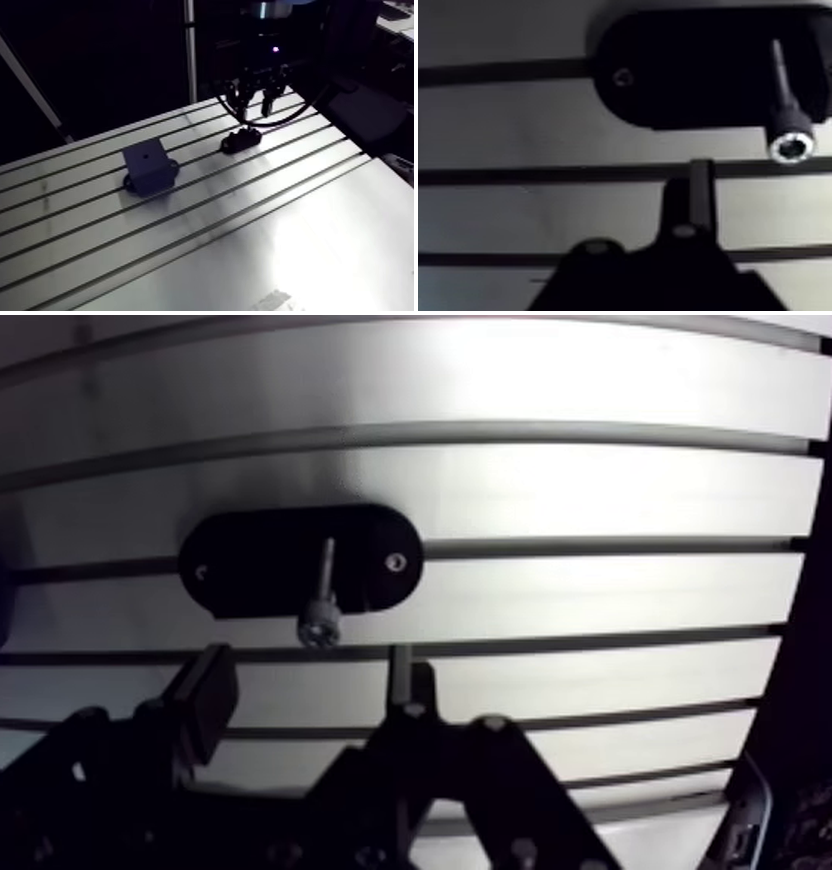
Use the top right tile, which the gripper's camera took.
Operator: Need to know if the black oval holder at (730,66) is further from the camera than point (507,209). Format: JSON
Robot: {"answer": false}
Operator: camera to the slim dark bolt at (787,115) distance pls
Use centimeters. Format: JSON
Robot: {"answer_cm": 18.9}
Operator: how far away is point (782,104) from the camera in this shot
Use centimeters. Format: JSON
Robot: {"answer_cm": 19.6}
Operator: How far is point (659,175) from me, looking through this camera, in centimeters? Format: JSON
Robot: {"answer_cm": 26.9}
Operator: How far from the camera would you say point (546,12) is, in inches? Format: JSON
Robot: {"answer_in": 9.0}
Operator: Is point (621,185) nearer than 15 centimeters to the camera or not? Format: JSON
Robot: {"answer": false}
